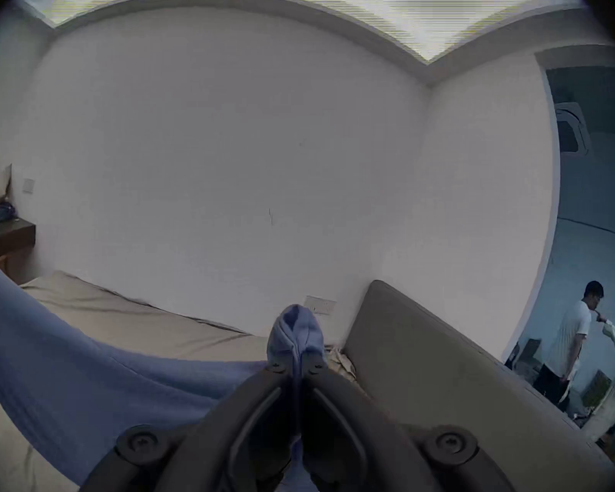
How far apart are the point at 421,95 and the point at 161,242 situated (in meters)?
1.75

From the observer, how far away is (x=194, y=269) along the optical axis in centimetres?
99.2

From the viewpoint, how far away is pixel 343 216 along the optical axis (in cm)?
112.0

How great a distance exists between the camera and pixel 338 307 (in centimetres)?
121.6

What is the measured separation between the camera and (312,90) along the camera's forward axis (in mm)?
957

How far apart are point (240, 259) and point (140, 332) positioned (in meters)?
0.61

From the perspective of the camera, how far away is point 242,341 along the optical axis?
1.03m

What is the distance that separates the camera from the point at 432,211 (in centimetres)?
98.3

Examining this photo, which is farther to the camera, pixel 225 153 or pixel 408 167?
pixel 408 167

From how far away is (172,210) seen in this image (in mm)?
913

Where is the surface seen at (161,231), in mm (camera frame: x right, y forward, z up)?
(-712, 917, 85)

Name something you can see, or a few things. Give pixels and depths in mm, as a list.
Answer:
- headboard (428, 351): 660 mm

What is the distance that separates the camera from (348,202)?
1.11 m

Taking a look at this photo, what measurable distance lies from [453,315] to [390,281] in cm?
49.9

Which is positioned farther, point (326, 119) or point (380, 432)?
point (326, 119)

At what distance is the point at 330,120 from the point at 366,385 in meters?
1.33

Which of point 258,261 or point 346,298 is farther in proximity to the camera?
point 346,298

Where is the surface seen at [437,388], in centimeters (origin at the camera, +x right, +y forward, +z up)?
(45.1, 54.8, -47.0)
